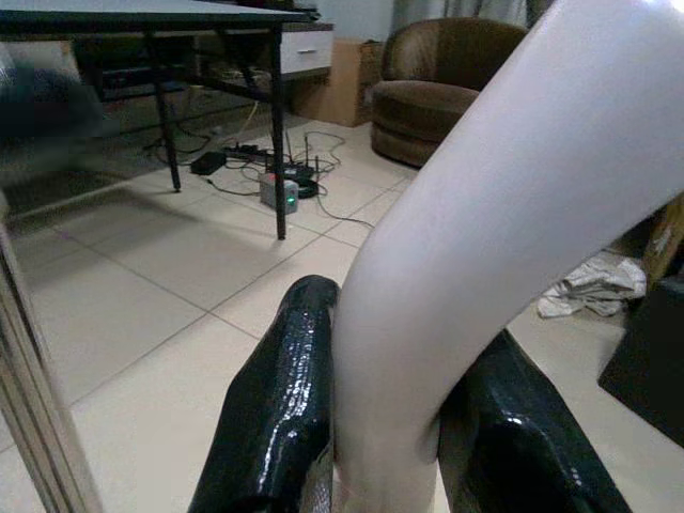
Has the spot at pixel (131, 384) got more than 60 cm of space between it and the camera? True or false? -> True.
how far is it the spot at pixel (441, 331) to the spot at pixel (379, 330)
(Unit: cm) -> 0.9 cm.
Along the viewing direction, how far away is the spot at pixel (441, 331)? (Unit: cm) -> 5.8 cm.
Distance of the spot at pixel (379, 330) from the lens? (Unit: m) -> 0.061 m.
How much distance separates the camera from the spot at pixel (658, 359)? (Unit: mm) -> 838 mm.
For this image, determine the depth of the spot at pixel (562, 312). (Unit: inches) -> 45.2 in.
